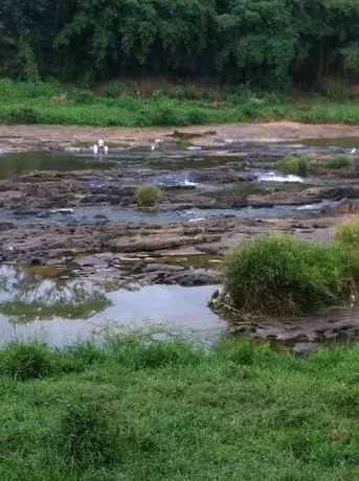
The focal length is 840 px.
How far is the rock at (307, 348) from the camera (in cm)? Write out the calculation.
Opposite edges: (292, 348), (319, 347)
Real size ≈ 33.5 cm
Size in pixels = √((319 − 292)² + (348 − 347)²) = 27 px
Distance = focal length × real size ÷ size in pixels = 840 × 33.5 ÷ 27 = 1042.2 cm
